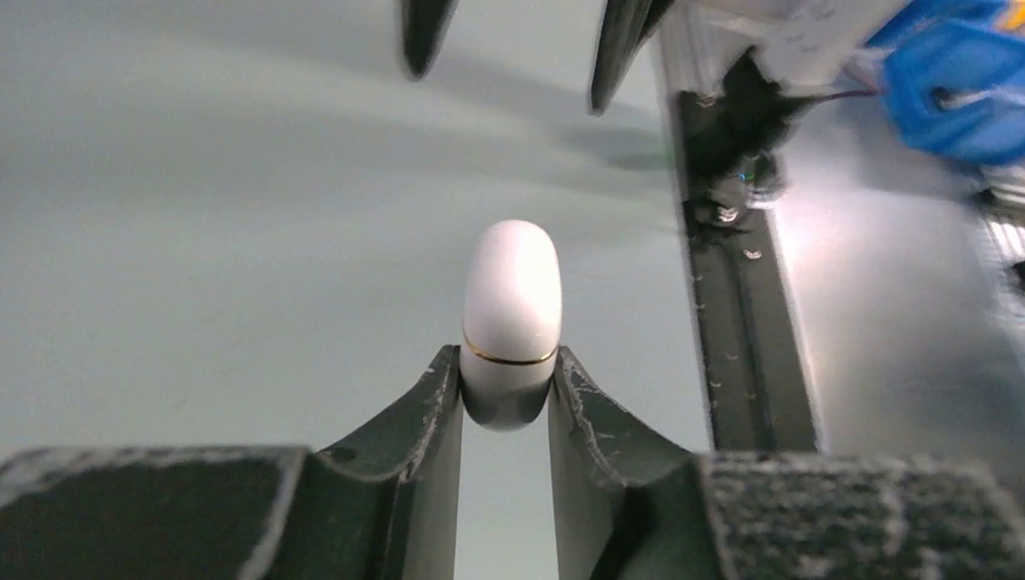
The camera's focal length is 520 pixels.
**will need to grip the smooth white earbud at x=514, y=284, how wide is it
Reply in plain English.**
The smooth white earbud at x=514, y=284 measures 2.2 cm across.

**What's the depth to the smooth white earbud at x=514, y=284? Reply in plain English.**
The depth of the smooth white earbud at x=514, y=284 is 12.2 cm.

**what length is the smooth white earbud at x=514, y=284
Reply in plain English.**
The real-world length of the smooth white earbud at x=514, y=284 comes to approximately 5.4 cm.

